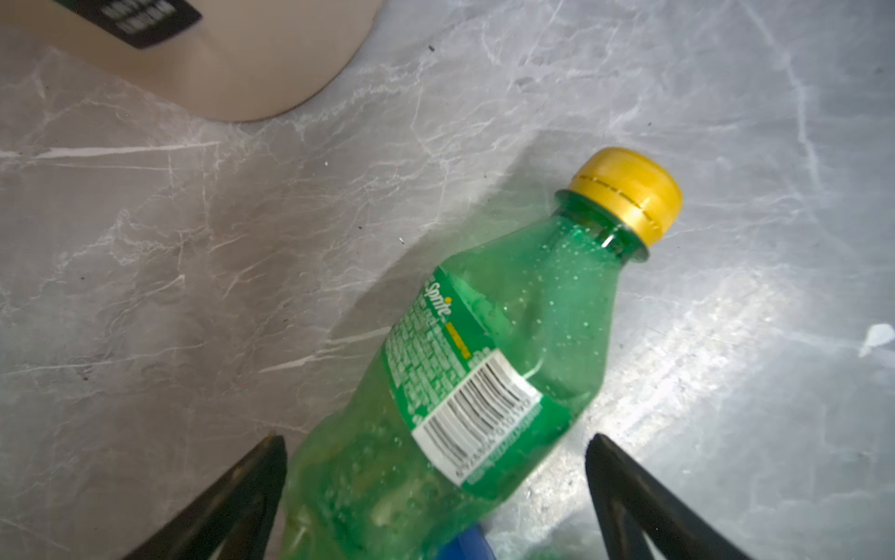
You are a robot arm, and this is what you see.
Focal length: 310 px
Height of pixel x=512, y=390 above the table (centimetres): 6.3
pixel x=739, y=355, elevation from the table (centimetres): 0.0
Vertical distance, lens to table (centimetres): 14.0
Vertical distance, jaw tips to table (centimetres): 4.7
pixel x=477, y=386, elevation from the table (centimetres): 6.3
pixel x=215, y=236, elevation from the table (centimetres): 0.0
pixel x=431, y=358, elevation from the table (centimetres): 5.6
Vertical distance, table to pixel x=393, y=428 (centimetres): 5.9
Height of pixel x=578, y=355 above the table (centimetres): 5.3
